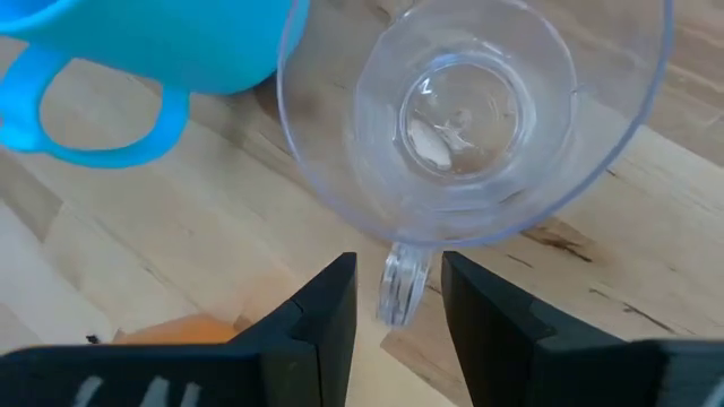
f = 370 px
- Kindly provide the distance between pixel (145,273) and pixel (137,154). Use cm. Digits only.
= 8.2
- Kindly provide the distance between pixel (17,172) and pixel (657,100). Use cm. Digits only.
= 32.9
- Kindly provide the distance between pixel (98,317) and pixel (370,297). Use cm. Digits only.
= 16.1
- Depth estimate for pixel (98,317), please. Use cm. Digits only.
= 20.7
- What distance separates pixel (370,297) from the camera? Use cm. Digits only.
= 16.6
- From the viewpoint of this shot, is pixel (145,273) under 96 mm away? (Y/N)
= N.
